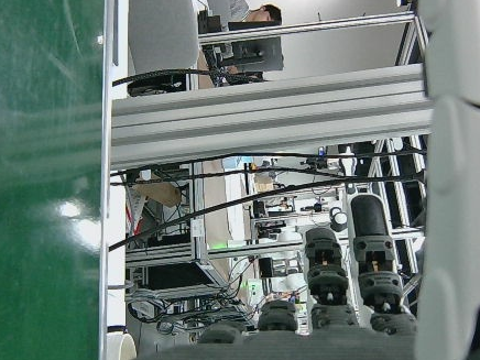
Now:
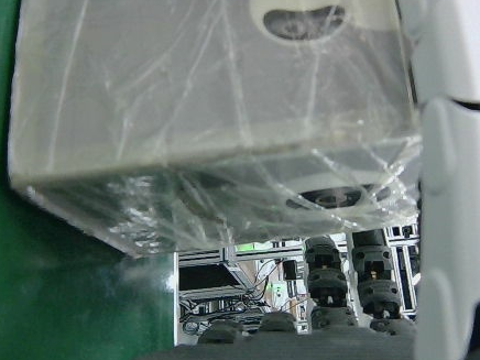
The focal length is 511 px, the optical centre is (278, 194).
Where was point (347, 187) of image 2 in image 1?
moved
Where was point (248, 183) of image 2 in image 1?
moved
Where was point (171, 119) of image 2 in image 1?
moved
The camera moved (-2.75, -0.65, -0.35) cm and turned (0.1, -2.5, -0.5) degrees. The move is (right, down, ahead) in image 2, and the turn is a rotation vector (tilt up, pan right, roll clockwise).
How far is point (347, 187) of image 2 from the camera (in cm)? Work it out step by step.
In image 1: it moved, so can't triangulate
Depth ≈ 13.4 cm
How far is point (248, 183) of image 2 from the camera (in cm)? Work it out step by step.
In image 1: it moved, so can't triangulate
Depth ≈ 12.8 cm
